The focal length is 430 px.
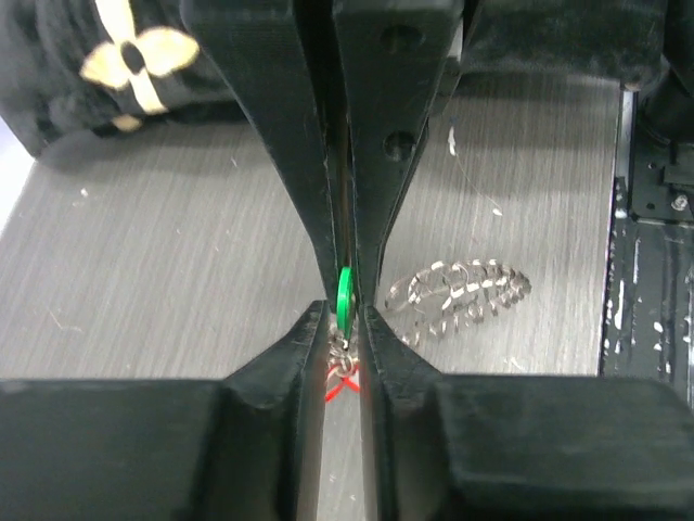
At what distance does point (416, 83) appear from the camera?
3.57 inches

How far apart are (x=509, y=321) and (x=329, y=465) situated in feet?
0.66

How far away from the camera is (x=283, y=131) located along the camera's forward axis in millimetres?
108

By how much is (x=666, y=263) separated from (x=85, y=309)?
0.58 meters

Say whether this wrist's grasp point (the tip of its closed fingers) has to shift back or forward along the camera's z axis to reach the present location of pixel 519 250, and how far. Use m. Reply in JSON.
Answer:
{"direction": "forward", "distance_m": 0.238}

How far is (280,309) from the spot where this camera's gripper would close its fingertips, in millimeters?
285

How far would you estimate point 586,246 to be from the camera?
375mm

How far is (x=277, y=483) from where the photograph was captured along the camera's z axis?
0.06 metres

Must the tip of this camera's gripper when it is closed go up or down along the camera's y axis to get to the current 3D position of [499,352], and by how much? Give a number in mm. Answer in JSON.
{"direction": "down", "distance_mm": 60}

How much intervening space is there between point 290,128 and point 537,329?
1.065ft

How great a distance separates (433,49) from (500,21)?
0.27 metres

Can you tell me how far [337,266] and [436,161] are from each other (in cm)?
32.2

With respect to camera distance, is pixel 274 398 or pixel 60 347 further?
pixel 60 347

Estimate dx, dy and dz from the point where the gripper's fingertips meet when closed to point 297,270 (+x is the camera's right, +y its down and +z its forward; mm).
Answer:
(-48, -8, 285)

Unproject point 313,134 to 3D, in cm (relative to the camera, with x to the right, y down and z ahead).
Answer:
(-0.8, -3.2, 10.8)

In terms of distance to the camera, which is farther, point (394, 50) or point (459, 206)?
point (459, 206)

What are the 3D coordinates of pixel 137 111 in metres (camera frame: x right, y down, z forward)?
(-0.222, -0.159, 0.445)

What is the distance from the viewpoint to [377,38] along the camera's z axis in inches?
3.17

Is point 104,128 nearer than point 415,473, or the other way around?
point 415,473

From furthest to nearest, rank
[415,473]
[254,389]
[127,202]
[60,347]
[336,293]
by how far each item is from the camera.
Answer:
[127,202]
[60,347]
[336,293]
[254,389]
[415,473]

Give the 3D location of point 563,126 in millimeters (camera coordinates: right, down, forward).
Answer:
(213, -134, 416)

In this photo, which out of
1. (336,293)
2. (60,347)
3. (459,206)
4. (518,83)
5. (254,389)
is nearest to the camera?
(254,389)

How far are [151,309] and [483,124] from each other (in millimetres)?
404

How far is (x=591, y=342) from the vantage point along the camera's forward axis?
13.76 inches

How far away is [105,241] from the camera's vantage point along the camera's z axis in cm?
50.5

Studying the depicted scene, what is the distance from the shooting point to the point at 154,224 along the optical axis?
497 millimetres

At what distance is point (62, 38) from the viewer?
0.40 metres
